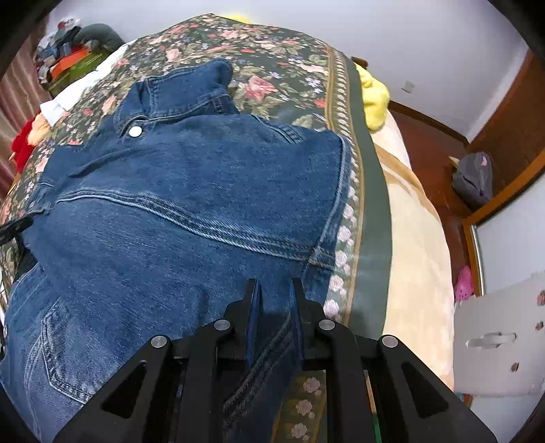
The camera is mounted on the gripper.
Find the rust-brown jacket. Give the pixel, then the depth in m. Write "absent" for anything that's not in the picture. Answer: absent
